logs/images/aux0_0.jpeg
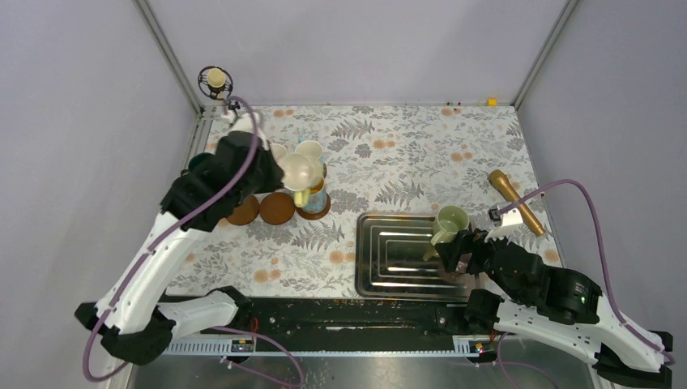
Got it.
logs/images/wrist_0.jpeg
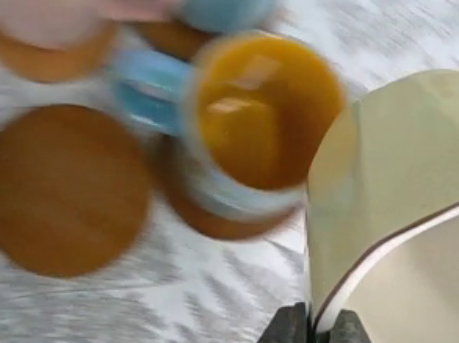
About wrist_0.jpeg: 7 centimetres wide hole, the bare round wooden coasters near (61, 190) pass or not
no
